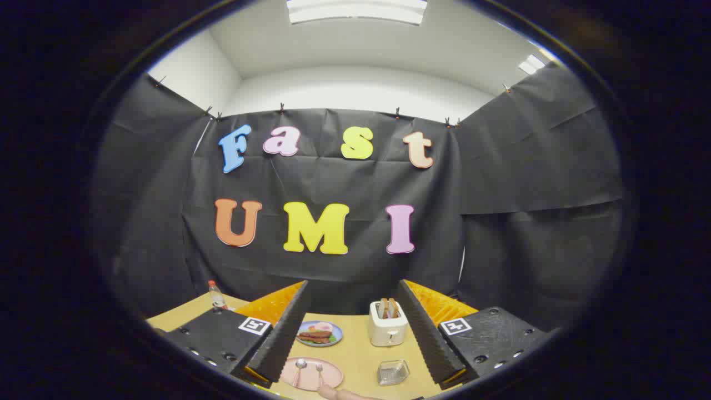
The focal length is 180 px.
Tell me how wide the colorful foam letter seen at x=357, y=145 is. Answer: 16.9cm
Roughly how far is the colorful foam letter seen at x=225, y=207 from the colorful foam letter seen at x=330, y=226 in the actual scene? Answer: 65.6cm
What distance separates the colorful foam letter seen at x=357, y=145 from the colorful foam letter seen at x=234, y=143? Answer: 84.2cm
